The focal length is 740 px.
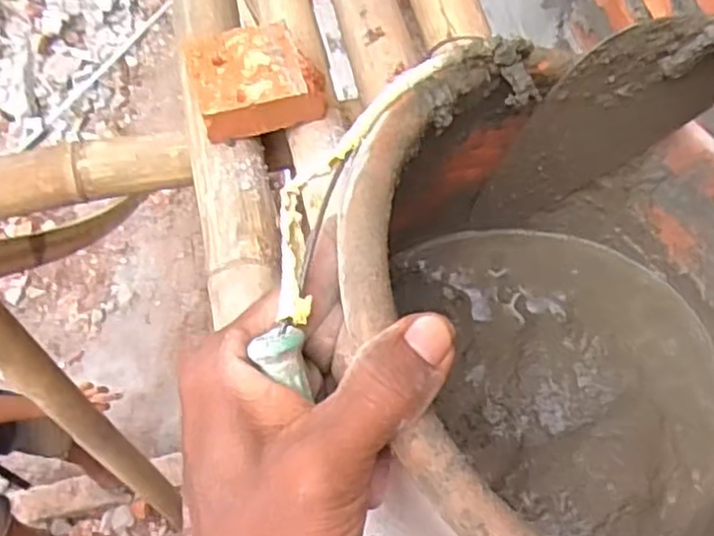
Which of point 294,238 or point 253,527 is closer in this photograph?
point 253,527

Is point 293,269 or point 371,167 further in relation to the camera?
point 371,167

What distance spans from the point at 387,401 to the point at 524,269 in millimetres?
250

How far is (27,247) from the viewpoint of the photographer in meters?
1.198

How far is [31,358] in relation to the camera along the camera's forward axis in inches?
40.40

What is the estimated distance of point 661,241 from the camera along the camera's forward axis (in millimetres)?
438

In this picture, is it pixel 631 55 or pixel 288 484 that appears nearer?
pixel 288 484

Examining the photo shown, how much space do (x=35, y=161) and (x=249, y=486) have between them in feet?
1.789

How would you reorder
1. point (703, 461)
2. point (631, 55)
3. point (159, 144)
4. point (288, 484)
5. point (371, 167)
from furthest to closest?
1. point (159, 144)
2. point (703, 461)
3. point (631, 55)
4. point (371, 167)
5. point (288, 484)

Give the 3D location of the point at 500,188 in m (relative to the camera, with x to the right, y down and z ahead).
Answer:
(0.083, -0.046, 0.425)

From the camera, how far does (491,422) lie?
41.3cm

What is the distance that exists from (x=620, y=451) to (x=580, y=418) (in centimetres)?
3.7

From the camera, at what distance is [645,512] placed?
358 millimetres

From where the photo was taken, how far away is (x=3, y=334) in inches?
37.70

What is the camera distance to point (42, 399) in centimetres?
111.1

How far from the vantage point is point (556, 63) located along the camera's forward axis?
1.192ft

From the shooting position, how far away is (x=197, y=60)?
1.947 ft

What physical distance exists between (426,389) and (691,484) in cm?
22.5

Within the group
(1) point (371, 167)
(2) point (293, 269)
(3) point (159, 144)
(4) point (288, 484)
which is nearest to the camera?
(4) point (288, 484)

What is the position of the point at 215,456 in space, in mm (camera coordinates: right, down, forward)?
(-43, 58, 226)

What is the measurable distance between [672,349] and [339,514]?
277 millimetres

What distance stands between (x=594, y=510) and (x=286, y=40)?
43.5 cm

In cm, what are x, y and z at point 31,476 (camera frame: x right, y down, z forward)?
(-115.3, 73.8, 260.2)
